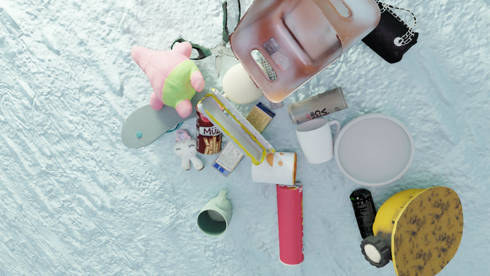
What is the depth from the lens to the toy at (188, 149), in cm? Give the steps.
Opposite edges: (182, 129), (197, 170)
True span across the line of sight: about 11.7 cm
Span in pixels = sqrt((197 - 182)^2 + (170 - 129)^2) = 44 px
Focal length: about 350 px
Distance from the camera = focal length * true span / span in pixels = 350 * 11.7 / 44 = 93.1 cm
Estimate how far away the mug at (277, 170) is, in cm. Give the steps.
Opposite edges: (251, 168), (296, 168)
True span across the line of sight: about 11.3 cm
Span in pixels = 296 - 251 = 45 px
Distance from the camera = focal length * true span / span in pixels = 350 * 11.3 / 45 = 87.9 cm
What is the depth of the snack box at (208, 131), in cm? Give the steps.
Opposite edges: (197, 108), (197, 151)
True span across the line of sight: about 11.1 cm
Span in pixels = 151 - 108 = 43 px
Distance from the camera = focal length * true span / span in pixels = 350 * 11.1 / 43 = 90.3 cm
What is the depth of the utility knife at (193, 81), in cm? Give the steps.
Opposite edges: (152, 88), (205, 84)
True span across the line of sight: about 13.9 cm
Span in pixels = sqrt((205 - 152)^2 + (88 - 84)^2) = 53 px
Distance from the camera = focal length * true span / span in pixels = 350 * 13.9 / 53 = 91.8 cm
